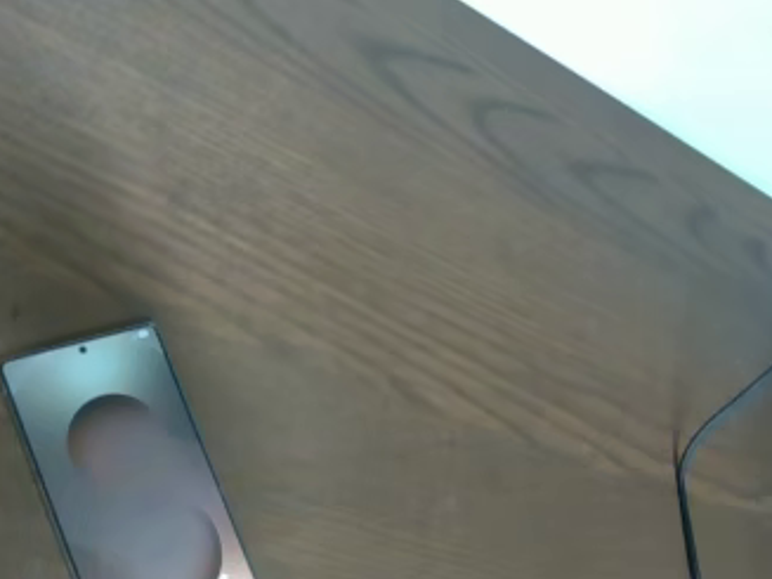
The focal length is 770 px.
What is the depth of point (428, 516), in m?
0.433
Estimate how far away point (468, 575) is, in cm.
43.5
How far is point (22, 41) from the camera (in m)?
0.396
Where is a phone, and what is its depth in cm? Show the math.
Position in the image: (138, 509)
Endpoints: (61, 539), (214, 478)
Size in the image = sqrt((214 - 61)^2 + (539 - 478)^2) = 165 px
True size ≈ 7.4 cm
Distance = focal length * true size / size in the image = 770 * 7.4 / 165 = 34.5 cm
